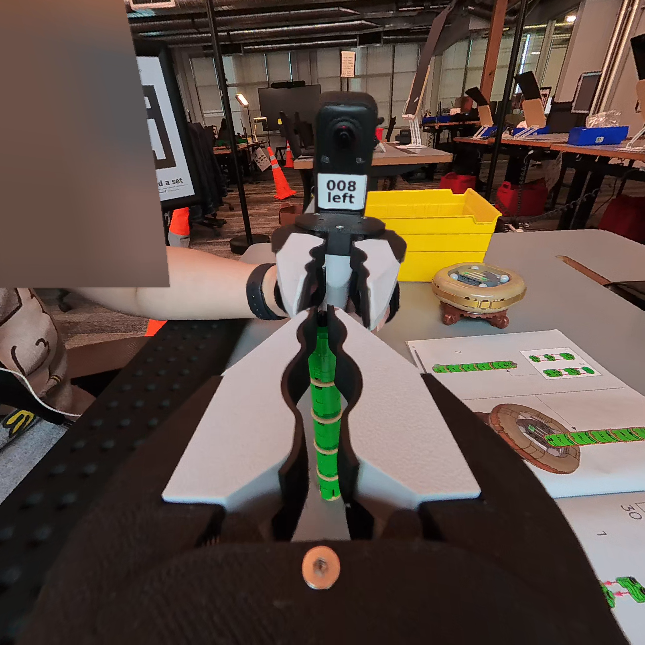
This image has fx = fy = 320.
depth of point column 364, row 180 (metres) = 0.26
sensor-to-point column 118, row 318 distance (metres) = 2.02
range point column 364, row 180 to point column 197, row 228 (metres) = 3.96
greater camera distance (point column 392, row 310, point column 106, row 317) = point column 106, row 317
spatial distance point column 392, row 310 to point column 537, row 210 (metres) = 4.15
camera range to point column 537, row 210 (metres) = 3.53
distance from point column 363, row 413 to point column 118, row 318 (metres) = 2.31
lens-to-point column 363, row 413 distance (metres) = 0.08
